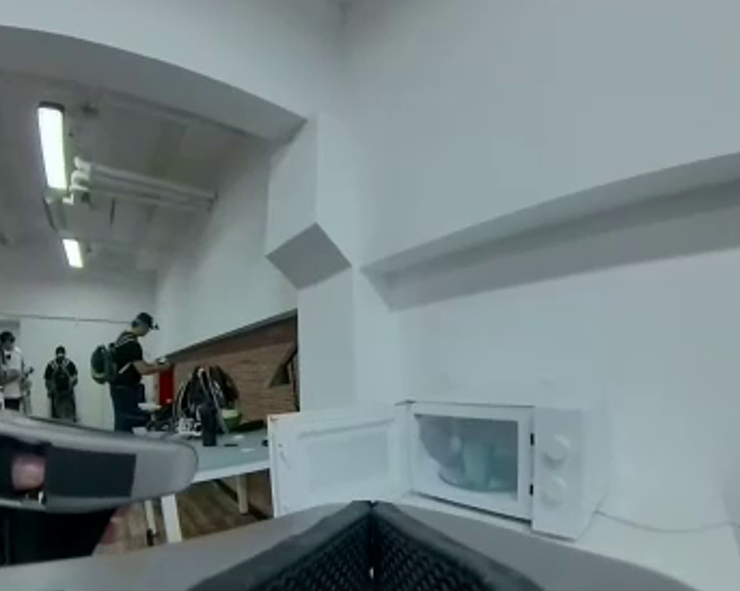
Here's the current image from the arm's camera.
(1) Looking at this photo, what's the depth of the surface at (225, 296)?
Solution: Approximately 245 centimeters
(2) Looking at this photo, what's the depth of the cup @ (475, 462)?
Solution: Approximately 67 centimeters
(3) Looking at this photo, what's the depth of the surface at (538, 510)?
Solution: Approximately 49 centimeters
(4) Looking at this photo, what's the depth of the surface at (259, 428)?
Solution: Approximately 172 centimeters
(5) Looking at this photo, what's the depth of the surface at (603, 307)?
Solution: Approximately 74 centimeters
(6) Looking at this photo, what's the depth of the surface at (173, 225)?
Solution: Approximately 392 centimeters
